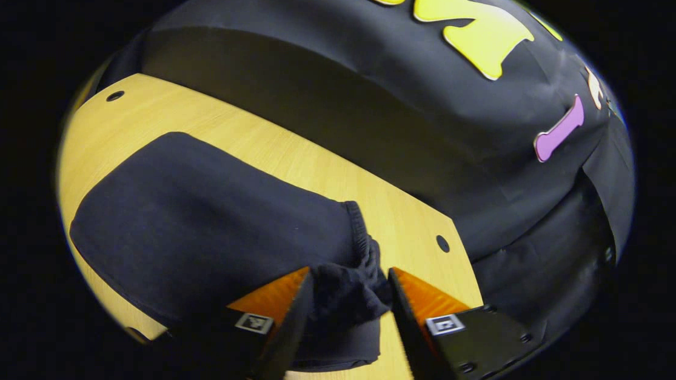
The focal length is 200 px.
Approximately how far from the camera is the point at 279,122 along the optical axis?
0.35 meters

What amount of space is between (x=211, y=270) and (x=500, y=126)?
0.49m

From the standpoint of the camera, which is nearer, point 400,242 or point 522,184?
point 400,242

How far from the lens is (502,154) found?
12.43 inches

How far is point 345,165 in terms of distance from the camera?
37.1cm

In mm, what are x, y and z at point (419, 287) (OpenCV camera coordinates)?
(50, 70, 100)

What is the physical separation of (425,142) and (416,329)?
0.35 metres

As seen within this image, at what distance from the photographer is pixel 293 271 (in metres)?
0.14

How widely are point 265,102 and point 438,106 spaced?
1.005 ft

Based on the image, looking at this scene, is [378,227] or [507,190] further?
[507,190]

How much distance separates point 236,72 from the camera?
9.94 inches

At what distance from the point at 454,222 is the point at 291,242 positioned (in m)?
0.51

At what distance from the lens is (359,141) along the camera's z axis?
349mm

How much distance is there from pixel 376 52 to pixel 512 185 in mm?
507

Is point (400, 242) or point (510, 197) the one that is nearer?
point (400, 242)

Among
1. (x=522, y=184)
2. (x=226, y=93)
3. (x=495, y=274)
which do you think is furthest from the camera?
(x=495, y=274)

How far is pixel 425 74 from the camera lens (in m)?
0.23

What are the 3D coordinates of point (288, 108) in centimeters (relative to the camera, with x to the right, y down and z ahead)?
(-9.5, -17.0, 32.3)

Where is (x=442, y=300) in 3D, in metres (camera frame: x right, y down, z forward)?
(0.057, 0.070, 0.080)

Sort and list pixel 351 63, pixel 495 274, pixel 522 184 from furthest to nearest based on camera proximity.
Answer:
pixel 495 274 > pixel 522 184 > pixel 351 63

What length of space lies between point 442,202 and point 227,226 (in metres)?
0.48

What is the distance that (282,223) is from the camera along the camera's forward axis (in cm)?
16.9

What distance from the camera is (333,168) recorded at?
34.6 cm
